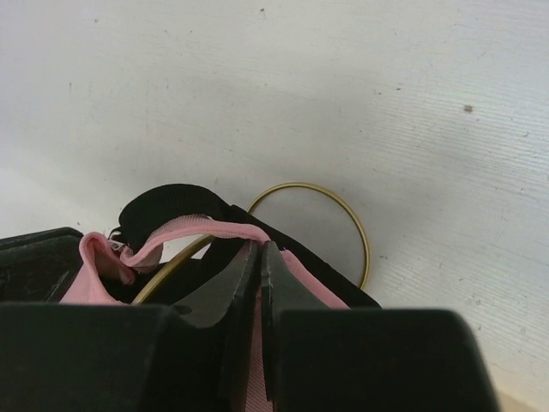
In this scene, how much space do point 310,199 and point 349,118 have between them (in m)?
0.085

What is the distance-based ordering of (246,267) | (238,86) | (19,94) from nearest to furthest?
(246,267) < (238,86) < (19,94)

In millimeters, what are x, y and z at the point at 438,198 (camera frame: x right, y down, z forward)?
(137, -10, 279)

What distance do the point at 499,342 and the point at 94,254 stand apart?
0.310 m

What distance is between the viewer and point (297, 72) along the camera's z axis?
31.7cm

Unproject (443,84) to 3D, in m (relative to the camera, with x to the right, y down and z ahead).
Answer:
(0.133, -0.100, 0.264)

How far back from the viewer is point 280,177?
1.129 feet

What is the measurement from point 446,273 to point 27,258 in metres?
0.295

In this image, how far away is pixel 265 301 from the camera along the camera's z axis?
8.1 centimetres

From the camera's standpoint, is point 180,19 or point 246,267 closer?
point 246,267

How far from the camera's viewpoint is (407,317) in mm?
33

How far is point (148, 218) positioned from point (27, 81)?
0.537 meters

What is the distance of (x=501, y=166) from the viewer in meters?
0.255

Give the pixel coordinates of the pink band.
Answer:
[184,227]

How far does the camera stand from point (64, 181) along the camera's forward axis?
0.516 metres

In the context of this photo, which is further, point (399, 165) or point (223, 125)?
point (223, 125)

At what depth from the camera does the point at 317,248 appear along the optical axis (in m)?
0.338

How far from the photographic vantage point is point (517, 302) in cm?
26.5
